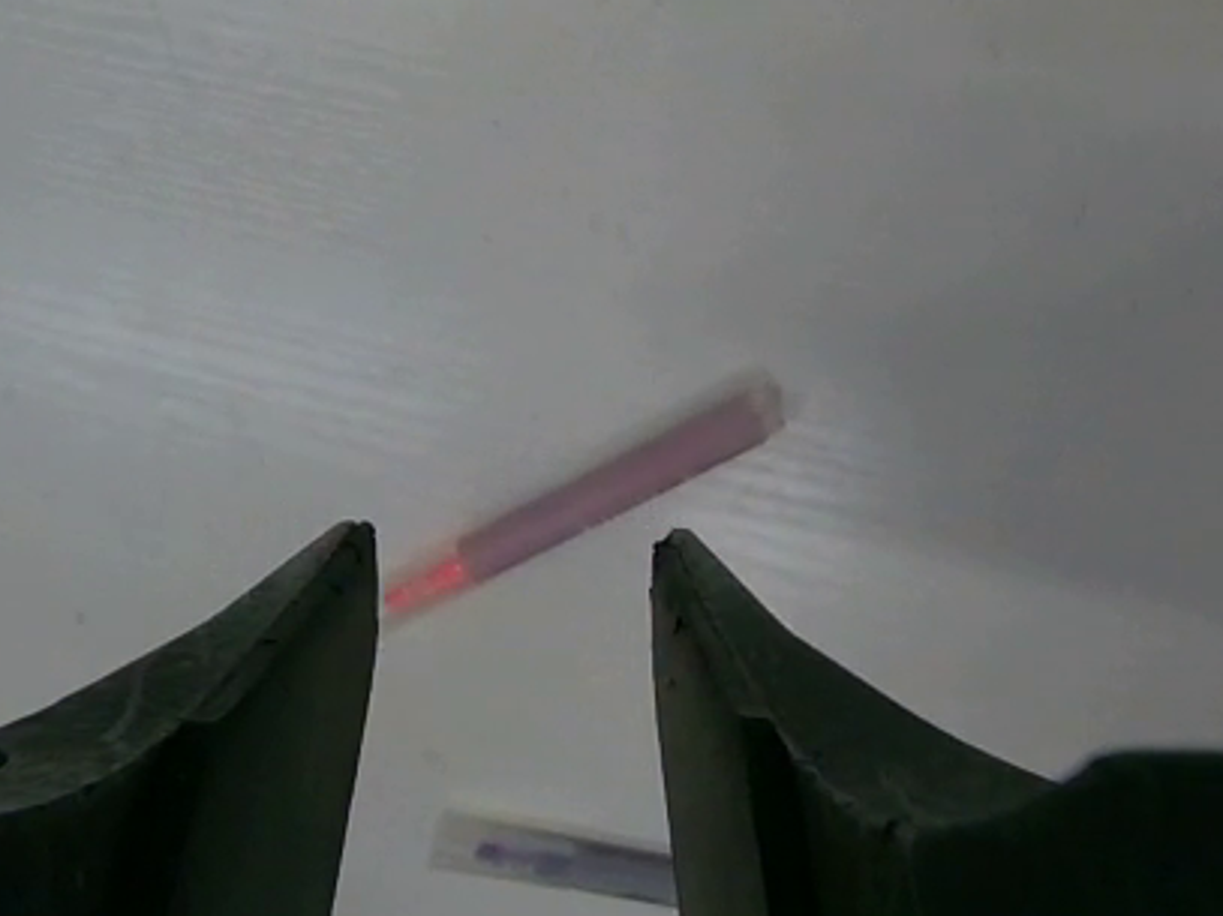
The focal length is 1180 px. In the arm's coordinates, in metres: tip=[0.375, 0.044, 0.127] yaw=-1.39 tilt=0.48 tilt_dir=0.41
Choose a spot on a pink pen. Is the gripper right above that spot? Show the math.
Pink pen: pixel (746, 415)
Spot straight below the gripper: (592, 283)
Error right in the image ≈ 0.035 m
Error up in the image ≈ -0.029 m
Image right, in the arm's axes = (cos(yaw), sin(yaw)) = (cos(-1.39), sin(-1.39)) = (0.180, -0.984)
Image up, in the arm's axes = (-sin(yaw), cos(yaw)) = (0.984, 0.180)
Move = error right * image right + error up * image up = 0.035 * (0.180, -0.984) + (-0.029) * (0.984, 0.180) = (-0.022, -0.040) m
Goal = tip + move = (0.375, 0.044) + (-0.022, -0.040) = (0.353, 0.004) m
Distance to move = sqrt((-0.022)^2 + (-0.040)^2) = 0.046 m
Lined up (within 0.02 m)? 0.046 >= 0.02, so no
